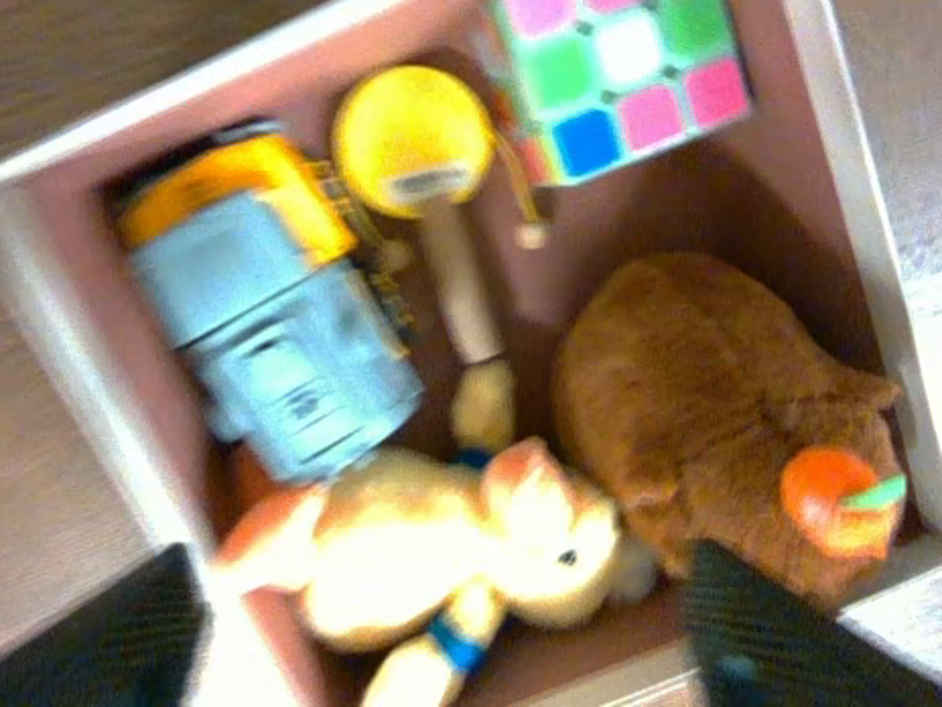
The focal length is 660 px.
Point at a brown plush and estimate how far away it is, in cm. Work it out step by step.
Pixel: (701, 389)
Opposite edges: (649, 544), (807, 334)
Apparent size = √((807 - 649)² + (544 - 334)²) = 263 px
Physical size ≈ 6.8 cm
Distance = focal length × physical size / apparent size = 660 × 6.8 / 263 = 17.1 cm
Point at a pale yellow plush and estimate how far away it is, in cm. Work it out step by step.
Pixel: (421, 541)
Opposite edges: (310, 627), (578, 479)
Apparent size = √((578 - 310)² + (627 - 479)²) = 306 px
Physical size ≈ 9.2 cm
Distance = focal length × physical size / apparent size = 660 × 9.2 / 306 = 19.8 cm
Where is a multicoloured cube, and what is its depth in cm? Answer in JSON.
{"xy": [606, 47], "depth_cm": 17.2}
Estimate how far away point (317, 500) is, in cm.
18.4
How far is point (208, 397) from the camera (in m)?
0.18
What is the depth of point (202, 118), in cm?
17.0
